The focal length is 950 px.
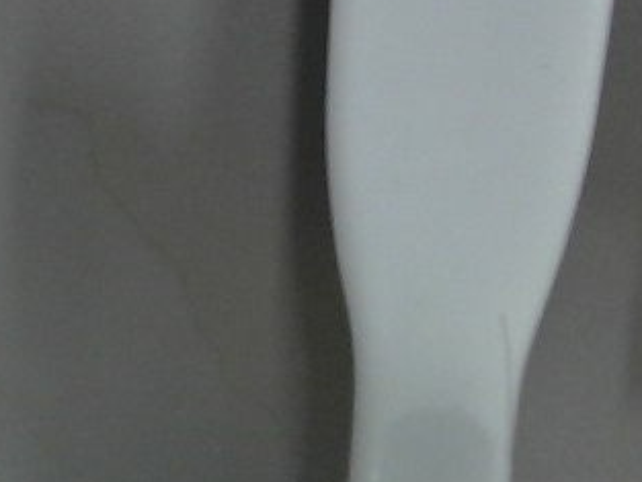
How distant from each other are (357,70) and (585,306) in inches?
2.94

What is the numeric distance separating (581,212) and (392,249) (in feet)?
0.163

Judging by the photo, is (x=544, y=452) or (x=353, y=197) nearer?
(x=353, y=197)

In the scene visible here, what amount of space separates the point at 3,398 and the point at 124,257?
41mm

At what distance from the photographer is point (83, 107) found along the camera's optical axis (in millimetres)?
185

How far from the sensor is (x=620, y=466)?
20.4 cm

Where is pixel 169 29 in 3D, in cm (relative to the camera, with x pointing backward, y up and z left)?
(-18.0, 4.1, 2.9)

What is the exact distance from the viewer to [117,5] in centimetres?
17.9

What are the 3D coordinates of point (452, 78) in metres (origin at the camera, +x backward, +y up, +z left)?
(-0.154, 0.027, -0.022)

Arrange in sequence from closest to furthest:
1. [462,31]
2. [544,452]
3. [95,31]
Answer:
[462,31] < [95,31] < [544,452]

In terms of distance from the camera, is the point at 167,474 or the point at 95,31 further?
the point at 167,474

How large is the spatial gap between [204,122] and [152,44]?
1.8 cm

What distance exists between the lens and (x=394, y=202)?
0.517 ft

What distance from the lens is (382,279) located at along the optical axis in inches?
6.32

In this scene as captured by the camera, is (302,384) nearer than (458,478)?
No

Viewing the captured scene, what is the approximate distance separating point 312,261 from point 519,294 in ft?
0.154

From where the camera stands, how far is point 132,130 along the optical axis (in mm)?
186

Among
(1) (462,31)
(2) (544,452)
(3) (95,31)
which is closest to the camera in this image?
(1) (462,31)

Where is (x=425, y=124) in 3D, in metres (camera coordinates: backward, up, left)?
(-0.155, 0.019, -0.017)

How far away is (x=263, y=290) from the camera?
194 mm

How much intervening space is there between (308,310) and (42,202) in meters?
0.058

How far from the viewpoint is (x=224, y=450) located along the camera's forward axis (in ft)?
0.671

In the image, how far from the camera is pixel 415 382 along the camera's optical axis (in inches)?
6.46
